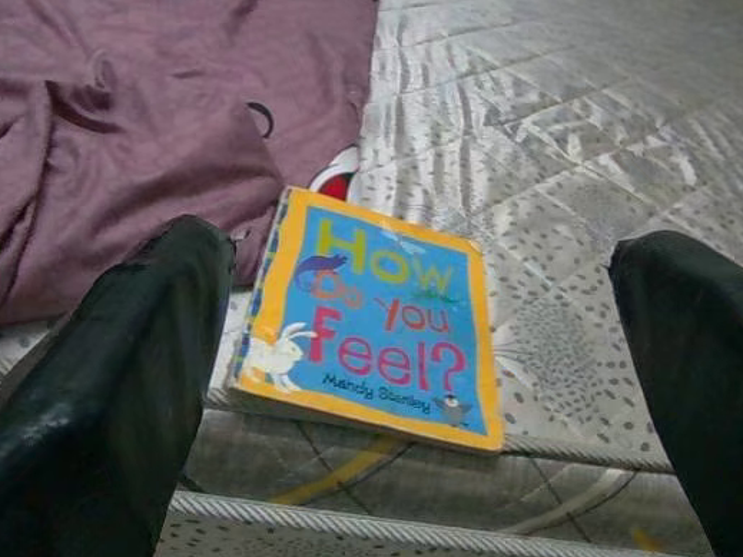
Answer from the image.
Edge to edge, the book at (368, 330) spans 16.5 centimeters.
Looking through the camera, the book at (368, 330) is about 37.7 centimeters away.
